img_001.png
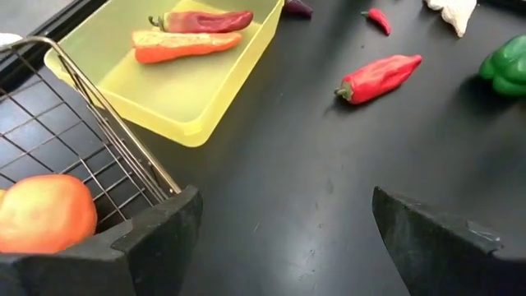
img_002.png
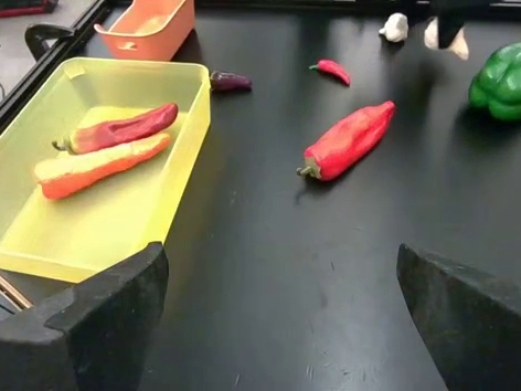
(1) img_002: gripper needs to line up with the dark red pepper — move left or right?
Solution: left
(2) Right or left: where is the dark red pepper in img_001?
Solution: right
